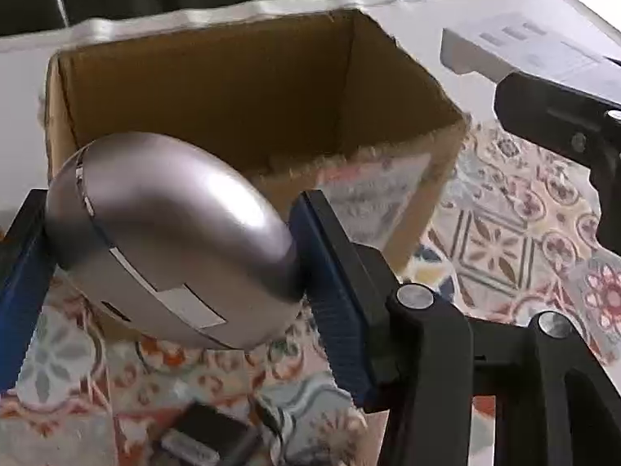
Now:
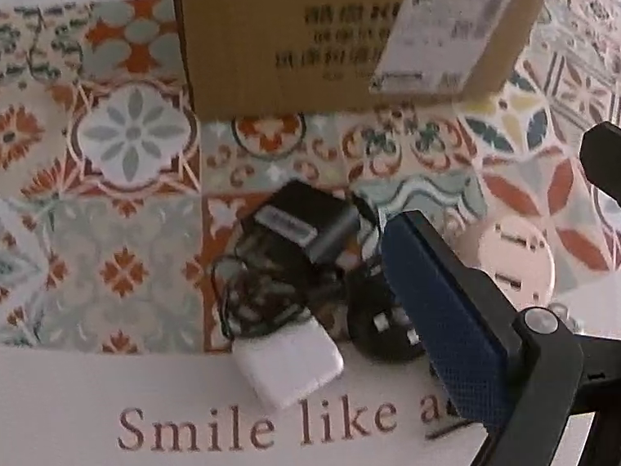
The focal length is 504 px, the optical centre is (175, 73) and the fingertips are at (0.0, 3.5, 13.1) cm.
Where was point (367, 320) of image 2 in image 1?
out of view
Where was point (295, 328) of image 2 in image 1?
out of view
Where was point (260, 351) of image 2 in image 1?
out of view
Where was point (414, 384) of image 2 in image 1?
out of view
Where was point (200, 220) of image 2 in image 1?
[113, 438]
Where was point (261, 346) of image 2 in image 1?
out of view
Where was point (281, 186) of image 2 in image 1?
[186, 405]
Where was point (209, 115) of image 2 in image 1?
[112, 336]
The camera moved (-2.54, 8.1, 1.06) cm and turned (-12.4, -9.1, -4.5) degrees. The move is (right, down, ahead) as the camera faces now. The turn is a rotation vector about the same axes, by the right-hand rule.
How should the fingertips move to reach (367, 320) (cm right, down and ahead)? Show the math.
Match in image 1: out of view, so can't triangulate
Depth by eye ≈ 22.1 cm
Right of the camera ≈ 9.8 cm
Down from the camera ≈ 12.6 cm
From the fingertips = (right, down, depth) - fingertips = (9.8, 12.6, 22.1) - (0.0, 3.5, 13.1) = (9.8, 9.1, 9.0) cm
Between the fingers? no
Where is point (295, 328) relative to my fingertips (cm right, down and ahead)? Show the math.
Match in image 1: out of view, so can't triangulate
Depth by eye ≈ 22.0 cm
Right of the camera ≈ 5.9 cm
Down from the camera ≈ 12.5 cm
From the fingertips = (right, down, depth) - fingertips = (5.9, 12.5, 22.0) - (0.0, 3.5, 13.1) = (5.9, 9.0, 8.9) cm
Between the fingers? no
